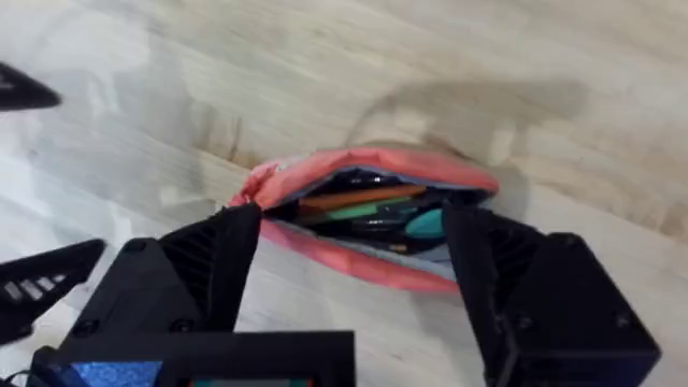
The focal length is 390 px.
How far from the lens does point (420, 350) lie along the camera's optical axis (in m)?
0.396

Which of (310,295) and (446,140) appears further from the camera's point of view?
(310,295)

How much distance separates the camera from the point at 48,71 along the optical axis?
41.3cm

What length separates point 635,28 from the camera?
32.9cm

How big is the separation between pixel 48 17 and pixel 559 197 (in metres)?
0.535

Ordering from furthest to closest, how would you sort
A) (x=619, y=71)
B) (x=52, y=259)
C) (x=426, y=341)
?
(x=426, y=341) → (x=619, y=71) → (x=52, y=259)

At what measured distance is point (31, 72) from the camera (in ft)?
1.366

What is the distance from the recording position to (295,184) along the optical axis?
29.7 cm

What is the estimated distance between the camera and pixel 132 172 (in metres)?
0.415

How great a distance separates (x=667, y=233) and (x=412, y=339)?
24.9 centimetres

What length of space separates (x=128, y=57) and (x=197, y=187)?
14.8 cm

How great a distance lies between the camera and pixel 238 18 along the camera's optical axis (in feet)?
1.235

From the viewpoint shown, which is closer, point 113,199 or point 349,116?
point 349,116

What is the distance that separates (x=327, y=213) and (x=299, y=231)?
51mm

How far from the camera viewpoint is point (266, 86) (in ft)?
1.252

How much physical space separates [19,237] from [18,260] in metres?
0.271

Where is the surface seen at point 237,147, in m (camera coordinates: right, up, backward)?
(-0.112, 0.040, -0.394)

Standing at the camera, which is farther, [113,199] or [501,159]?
[113,199]

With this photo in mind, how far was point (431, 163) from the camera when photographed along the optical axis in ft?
0.979

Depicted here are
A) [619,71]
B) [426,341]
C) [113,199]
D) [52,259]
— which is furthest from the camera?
[113,199]

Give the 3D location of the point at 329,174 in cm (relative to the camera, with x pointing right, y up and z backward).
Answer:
(-1.5, 1.0, -29.9)

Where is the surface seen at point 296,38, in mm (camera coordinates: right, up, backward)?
(-50, 141, -371)

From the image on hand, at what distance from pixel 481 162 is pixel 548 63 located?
102mm
